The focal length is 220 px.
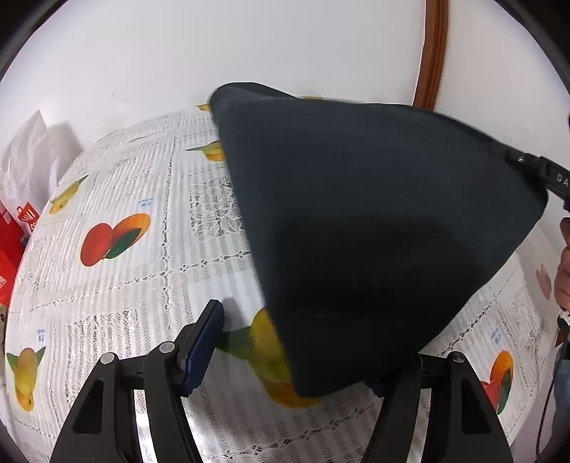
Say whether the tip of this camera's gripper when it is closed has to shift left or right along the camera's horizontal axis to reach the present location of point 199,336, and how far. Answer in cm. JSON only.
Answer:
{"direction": "left", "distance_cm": 3.5}

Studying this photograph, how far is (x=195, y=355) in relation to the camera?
0.074 metres

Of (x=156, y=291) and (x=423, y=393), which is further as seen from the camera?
(x=156, y=291)

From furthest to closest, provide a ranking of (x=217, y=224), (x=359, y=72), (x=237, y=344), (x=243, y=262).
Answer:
(x=359, y=72) → (x=217, y=224) → (x=243, y=262) → (x=237, y=344)

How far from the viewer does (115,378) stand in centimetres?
5.2

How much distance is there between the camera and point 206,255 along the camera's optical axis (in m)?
0.145

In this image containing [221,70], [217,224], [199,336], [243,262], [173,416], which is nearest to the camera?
[173,416]

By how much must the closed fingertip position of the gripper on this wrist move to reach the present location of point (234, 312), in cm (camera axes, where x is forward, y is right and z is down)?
(-1.0, -2.7, 0.3)

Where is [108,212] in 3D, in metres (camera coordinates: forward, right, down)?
(0.174, -0.180, -0.035)

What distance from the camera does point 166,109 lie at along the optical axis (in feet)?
1.182

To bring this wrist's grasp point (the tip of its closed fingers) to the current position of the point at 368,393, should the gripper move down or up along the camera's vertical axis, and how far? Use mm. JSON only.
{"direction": "down", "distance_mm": 43}

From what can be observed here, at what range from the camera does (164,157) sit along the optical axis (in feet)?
0.780

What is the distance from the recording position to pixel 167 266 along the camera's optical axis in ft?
0.455

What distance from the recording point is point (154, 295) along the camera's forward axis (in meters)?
0.124

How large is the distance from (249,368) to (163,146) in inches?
11.94

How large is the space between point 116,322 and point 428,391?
0.200 meters

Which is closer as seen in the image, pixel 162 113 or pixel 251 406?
pixel 251 406

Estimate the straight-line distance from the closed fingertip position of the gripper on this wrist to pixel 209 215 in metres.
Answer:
0.094

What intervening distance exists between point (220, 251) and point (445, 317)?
13.8cm

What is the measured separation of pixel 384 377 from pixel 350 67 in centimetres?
62.9

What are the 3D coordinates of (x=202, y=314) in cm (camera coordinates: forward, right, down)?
(10.0, -3.9, 3.3)

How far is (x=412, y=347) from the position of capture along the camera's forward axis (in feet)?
0.220

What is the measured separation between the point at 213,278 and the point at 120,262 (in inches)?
3.27

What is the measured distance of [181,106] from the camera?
1.214ft

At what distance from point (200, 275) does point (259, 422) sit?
96mm

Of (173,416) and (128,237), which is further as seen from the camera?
(128,237)

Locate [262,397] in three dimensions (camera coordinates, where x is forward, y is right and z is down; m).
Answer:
(0.090, -0.010, 0.075)
